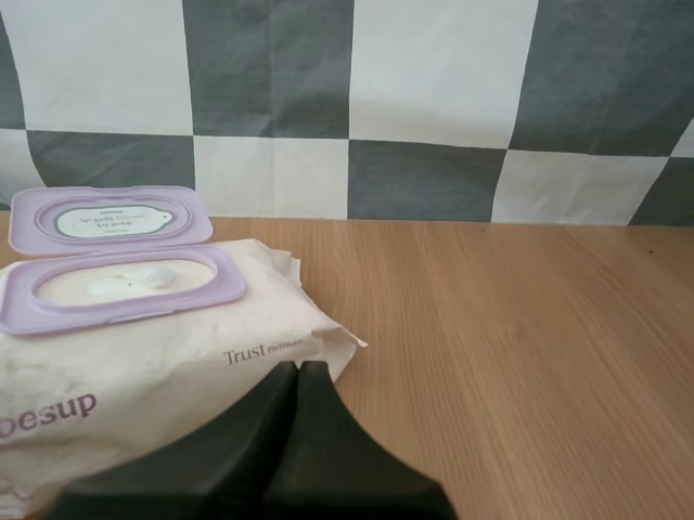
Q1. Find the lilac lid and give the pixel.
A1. <114, 221>

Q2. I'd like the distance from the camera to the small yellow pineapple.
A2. not in view

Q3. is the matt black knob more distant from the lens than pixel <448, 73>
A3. matt black knob not found

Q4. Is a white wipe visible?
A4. yep

